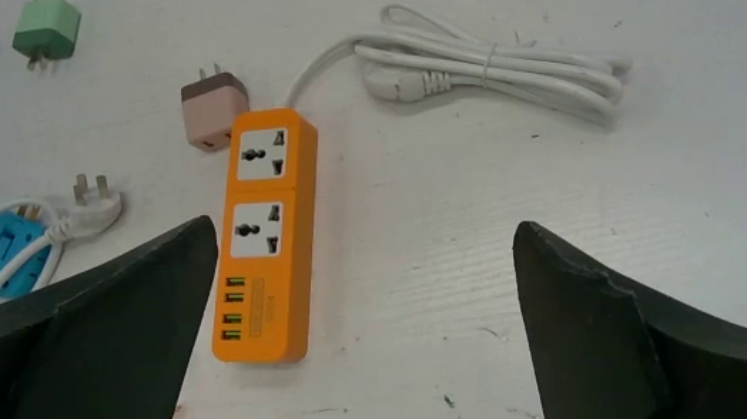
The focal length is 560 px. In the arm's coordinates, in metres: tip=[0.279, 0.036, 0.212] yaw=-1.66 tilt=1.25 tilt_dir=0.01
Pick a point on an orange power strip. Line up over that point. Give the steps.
Orange power strip: pixel (261, 327)
Spot straight below the gripper: (466, 312)
Offset right in the picture ≈ -0.116 m
Offset up in the picture ≈ -0.010 m
Picture right, in the arm's axes = (cos(yaw), sin(yaw)) = (cos(-1.66), sin(-1.66)) = (-0.089, -0.996)
Picture up, in the arm's axes = (-sin(yaw), cos(yaw)) = (0.996, -0.089)
Move = offset right * picture right + offset up * picture up = -0.116 * (-0.089, -0.996) + (-0.010) * (0.996, -0.089) = (0.000, 0.116) m
Goal = tip + move = (0.279, 0.036) + (0.000, 0.116) = (0.279, 0.152) m
Distance to move = sqrt(0.000^2 + 0.116^2) = 0.116 m
Lined up to begin with (within 0.02 m)? 0.116 >= 0.02, so no
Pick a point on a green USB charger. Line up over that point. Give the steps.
Green USB charger: pixel (49, 20)
Spot straight below the gripper: (466, 312)
Offset right in the picture ≈ -0.327 m
Offset up in the picture ≈ 0.234 m
Picture right, in the arm's axes = (cos(yaw), sin(yaw)) = (cos(-1.66), sin(-1.66)) = (-0.089, -0.996)
Picture up, in the arm's axes = (-sin(yaw), cos(yaw)) = (0.996, -0.089)
Move = offset right * picture right + offset up * picture up = -0.327 * (-0.089, -0.996) + 0.234 * (0.996, -0.089) = (0.262, 0.305) m
Goal = tip + move = (0.279, 0.036) + (0.262, 0.305) = (0.541, 0.341) m
Distance to move = sqrt(0.262^2 + 0.305^2) = 0.402 m
Lined up to begin with (within 0.02 m)? 0.402 >= 0.02, so no
